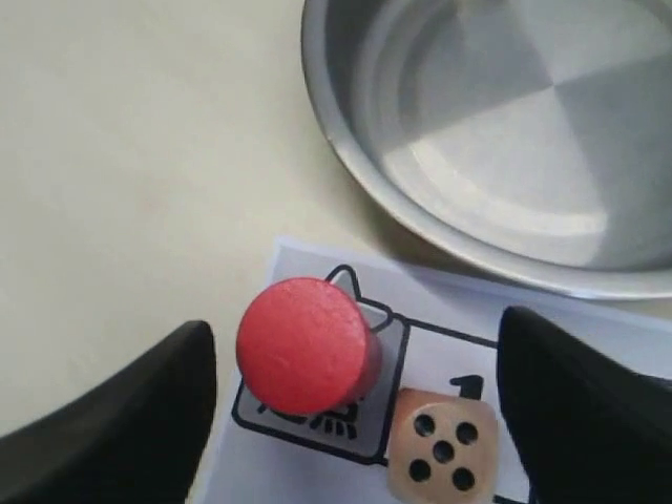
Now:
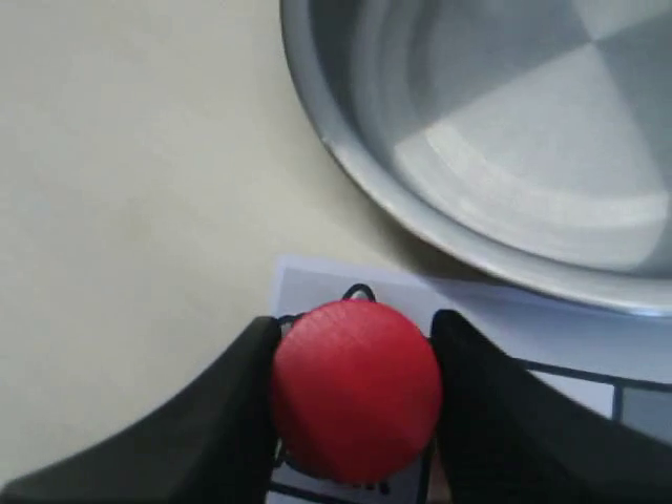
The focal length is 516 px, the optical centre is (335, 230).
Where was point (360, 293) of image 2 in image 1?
[344, 273]
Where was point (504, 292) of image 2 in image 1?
[464, 282]
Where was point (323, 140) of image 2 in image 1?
[329, 139]
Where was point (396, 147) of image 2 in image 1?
[385, 156]
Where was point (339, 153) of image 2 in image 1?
[341, 152]
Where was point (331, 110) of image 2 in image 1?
[337, 116]
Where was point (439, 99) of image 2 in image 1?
[425, 119]
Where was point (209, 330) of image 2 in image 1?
[212, 295]
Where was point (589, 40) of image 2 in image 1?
[551, 84]
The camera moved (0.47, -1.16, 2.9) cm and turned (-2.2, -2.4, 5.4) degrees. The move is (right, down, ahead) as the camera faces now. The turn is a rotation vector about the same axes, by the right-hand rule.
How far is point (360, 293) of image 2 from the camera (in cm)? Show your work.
In image 1: (344, 273)
Lens distortion: small
Without the rotation = (344, 273) rotated by (2.2, 2.4, -5.4) degrees = (369, 251)
Shift in y = 251 - 293 = -42 px
Pixels from centre = 251 - 230 = 21 px
Depth = (focal length * move down - pixels from centre * move ahead) / shift = (516 * (-1.16) - 21 * 2.9) / (-42) = (-598.56 - 60.9) / (-42) = -659.46 / (-42) = 15.7 cm
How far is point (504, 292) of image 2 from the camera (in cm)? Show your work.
In image 1: (464, 282)
Lens distortion: small
Without the rotation = (464, 282) rotated by (2.2, 2.4, -5.4) degrees = (490, 249)
Shift in y = 249 - 292 = -43 px
Pixels from centre = 249 - 230 = 19 px
Depth = (focal length * move down - pixels from centre * move ahead) / shift = (516 * (-1.16) - 19 * 2.9) / (-43) = (-598.56 - 55.1) / (-43) = -653.66 / (-43) = 15.2 cm
